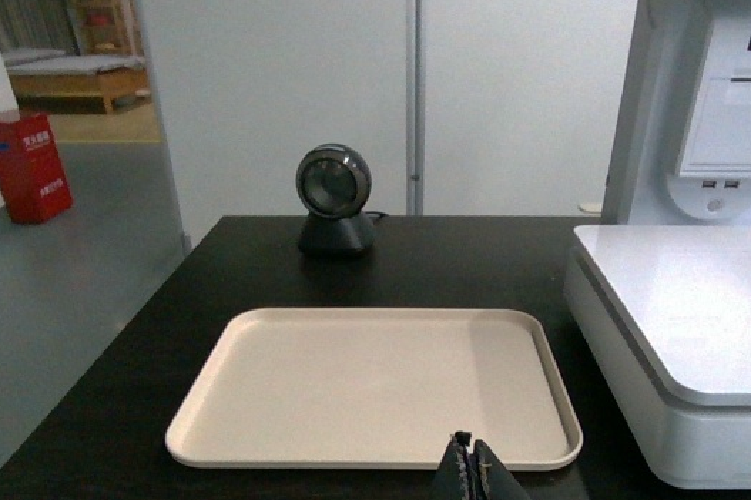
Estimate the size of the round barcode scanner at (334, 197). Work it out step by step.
Physical size ~ 13.6 cm
Edge pixels: (334, 144), (336, 255)
Size in the image = sqrt((336 - 334)**2 + (255 - 144)**2) = 111 px
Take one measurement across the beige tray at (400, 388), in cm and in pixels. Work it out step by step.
Physical size ~ 30.6 cm
Edge pixels: (193, 387), (563, 389)
Size in the image = sqrt((563 - 193)**2 + (389 - 387)**2) = 370 px
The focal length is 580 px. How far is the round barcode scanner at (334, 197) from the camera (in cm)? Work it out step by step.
Depth = focal length * physical size / size in the image = 580 * 13.6 / 111 = 71.1 cm
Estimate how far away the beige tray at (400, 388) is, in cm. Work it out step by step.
Depth = focal length * physical size / size in the image = 580 * 30.6 / 370 = 48.0 cm
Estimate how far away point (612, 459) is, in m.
0.414
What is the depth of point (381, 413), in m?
0.461
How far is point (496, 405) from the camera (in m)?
0.467
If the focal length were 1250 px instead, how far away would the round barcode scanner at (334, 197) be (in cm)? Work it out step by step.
Depth = focal length * physical size / size in the image = 1250 * 13.6 / 111 = 153.2 cm
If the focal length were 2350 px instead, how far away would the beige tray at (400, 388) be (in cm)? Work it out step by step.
Depth = focal length * physical size / size in the image = 2350 * 30.6 / 370 = 194.4 cm
